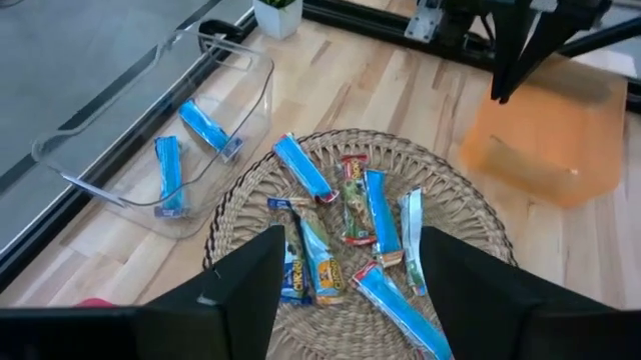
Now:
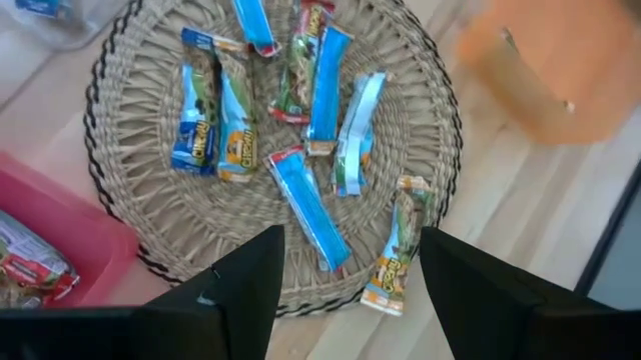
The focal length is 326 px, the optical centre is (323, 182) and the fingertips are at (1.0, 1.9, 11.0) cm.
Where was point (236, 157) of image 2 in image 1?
[329, 281]
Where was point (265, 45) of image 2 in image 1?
[326, 194]
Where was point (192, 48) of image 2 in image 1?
[276, 210]
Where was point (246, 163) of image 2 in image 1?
[338, 285]
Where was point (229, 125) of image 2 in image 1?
[316, 259]
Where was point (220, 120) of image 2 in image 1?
[307, 258]
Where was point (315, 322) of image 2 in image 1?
out of view
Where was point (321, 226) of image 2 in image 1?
[419, 325]
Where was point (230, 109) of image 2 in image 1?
[314, 245]
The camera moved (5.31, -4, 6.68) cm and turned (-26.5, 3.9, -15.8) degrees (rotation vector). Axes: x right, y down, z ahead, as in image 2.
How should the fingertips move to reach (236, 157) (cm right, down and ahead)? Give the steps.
Match in image 1: (329, 281)
Lens distortion: small
Without the rotation = (329, 281) rotated by (26.5, -3.9, 15.8) degrees = (301, 124)
Disparity in x = 301 - 236 = 65 px
Pixels from centre = 301 - 323 = -22 px
Depth = (focal length * move right - pixels from centre * move ahead) / disparity = (326 * 5.31 - (-22) * 6.68) / 65 = (1731.06 - (-146.96)) / 65 = 1878.02 / 65 = 28.9 cm
Right of the camera = (x - centre x) * depth / focal length = (236 - 323) * 28.9 / 326 = -7.7 cm
Down from the camera = (y - centre y) * depth / focal length = (157 - 182) * 28.9 / 326 = -2.2 cm
Offset = (right, down, depth) - fingertips = (-7.7, -2.2, 28.9) - (1.0, 1.9, 11.0) = (-8.7, -4.1, 17.9) cm
If I closed now, would that point be between the fingertips? no
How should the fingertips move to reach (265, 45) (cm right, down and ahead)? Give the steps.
Match in image 1: (326, 194)
Lens distortion: small
Without the rotation = (326, 194) rotated by (26.5, -3.9, 15.8) degrees = (322, 33)
Disparity in x = 322 - 265 = 57 px
Pixels from centre = 322 - 323 = -1 px
Depth = (focal length * move right - pixels from centre * move ahead) / disparity = (326 * 5.31 - (-1) * 6.68) / 57 = (1731.06 - (-6.68)) / 57 = 1737.74 / 57 = 30.5 cm
Right of the camera ~ -5.4 cm
Down from the camera ~ -13.0 cm
Offset = (right, down, depth) - fingertips = (-5.4, -13.0, 30.5) - (1.0, 1.9, 11.0) = (-6.4, -14.9, 19.5) cm
If I closed now, would that point be between the fingertips? no
